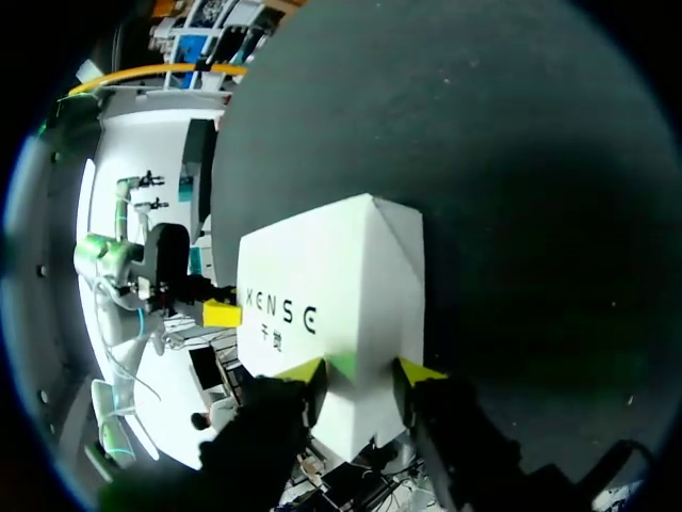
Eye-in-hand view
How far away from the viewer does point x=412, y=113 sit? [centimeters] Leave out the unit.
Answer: 10.9
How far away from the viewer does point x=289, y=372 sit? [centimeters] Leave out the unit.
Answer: 9.2
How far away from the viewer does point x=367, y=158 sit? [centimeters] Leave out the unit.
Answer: 14.1
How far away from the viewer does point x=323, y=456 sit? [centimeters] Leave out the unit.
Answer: 219.5
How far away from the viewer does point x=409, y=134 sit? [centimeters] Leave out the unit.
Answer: 11.4
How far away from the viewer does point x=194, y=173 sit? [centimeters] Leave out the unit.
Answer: 103.8
